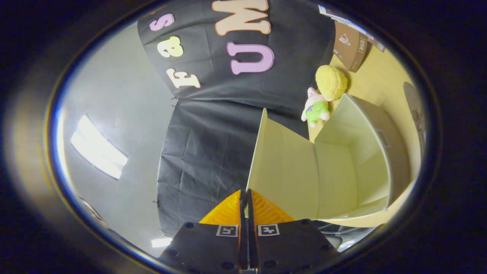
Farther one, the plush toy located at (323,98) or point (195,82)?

Point (195,82), I'd say.

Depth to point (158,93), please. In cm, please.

Roughly 107cm from the viewpoint.

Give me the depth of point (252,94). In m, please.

1.02m from the camera.

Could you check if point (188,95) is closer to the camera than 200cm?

Yes

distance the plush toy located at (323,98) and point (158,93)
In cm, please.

Somewhere around 155cm.

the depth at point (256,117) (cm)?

Depth: 114cm.

